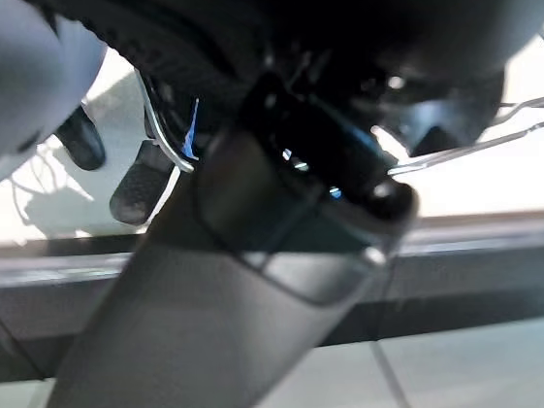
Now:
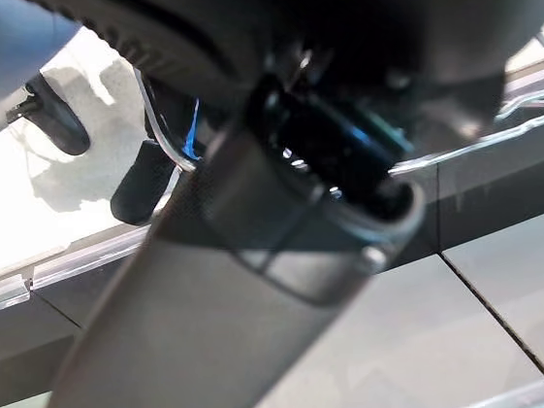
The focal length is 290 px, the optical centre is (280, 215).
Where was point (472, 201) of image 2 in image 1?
[411, 306]
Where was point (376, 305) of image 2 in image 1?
[313, 378]
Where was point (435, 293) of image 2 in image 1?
[364, 379]
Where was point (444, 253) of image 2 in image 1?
[380, 341]
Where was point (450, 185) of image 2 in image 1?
[398, 291]
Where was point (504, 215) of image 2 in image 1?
[433, 322]
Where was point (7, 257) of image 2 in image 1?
out of view
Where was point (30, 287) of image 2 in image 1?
out of view
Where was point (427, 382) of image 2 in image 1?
out of view
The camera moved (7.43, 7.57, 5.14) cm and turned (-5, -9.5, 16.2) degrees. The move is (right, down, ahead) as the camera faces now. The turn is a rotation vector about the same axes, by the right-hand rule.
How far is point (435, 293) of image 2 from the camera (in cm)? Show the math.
In image 1: (364, 379)
Lens distortion: small
Corrected for the turn = (364, 379) rotated by (5, 9.5, -16.2) degrees = (456, 321)
Shift in y = 321 - 293 = 28 px
Pixels from centre = 321 - 215 = 106 px
Depth = (focal length * move down - pixels from centre * move ahead) / shift = (290 * 7.57 - 106 * 5.14) / 28 = (2195.3 - 544.84) / 28 = 1650.46 / 28 = 58.9 cm
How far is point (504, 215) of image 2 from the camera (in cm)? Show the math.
In image 1: (433, 322)
Lens distortion: small
Corrected for the turn = (433, 322) rotated by (5, 9.5, -16.2) degrees = (520, 247)
Shift in y = 247 - 215 = 32 px
Pixels from centre = 247 - 215 = 32 px
Depth = (focal length * move down - pixels from centre * move ahead) / shift = (290 * 7.57 - 32 * 5.14) / 32 = (2195.3 - 164.48) / 32 = 2030.82 / 32 = 63.5 cm
